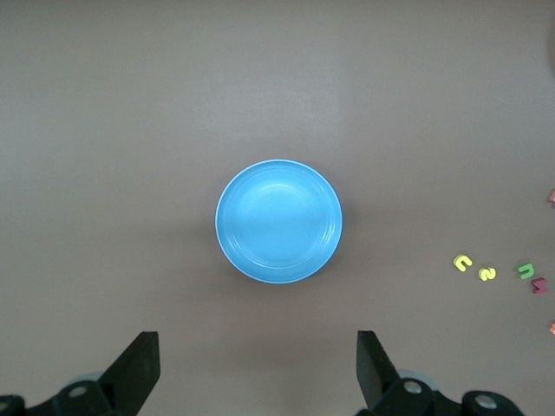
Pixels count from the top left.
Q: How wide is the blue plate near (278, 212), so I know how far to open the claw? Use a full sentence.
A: Width-wise, the blue plate near (278, 212) comes in at 0.196 m.
